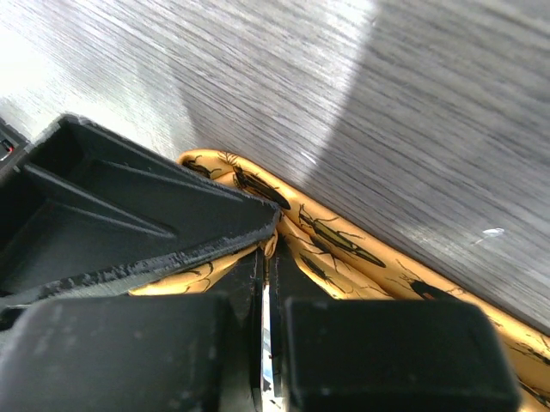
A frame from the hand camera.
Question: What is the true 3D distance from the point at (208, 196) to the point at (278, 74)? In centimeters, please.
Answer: ~5.5 centimeters

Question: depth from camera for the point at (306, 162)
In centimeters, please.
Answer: About 10.1 centimeters.

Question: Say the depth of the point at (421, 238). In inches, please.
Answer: 3.7 inches or so.

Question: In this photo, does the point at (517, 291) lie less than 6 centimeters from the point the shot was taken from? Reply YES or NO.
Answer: NO

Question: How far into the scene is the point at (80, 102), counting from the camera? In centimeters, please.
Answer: Approximately 18.7 centimeters.

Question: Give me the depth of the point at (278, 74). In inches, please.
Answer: 3.2 inches, roughly.

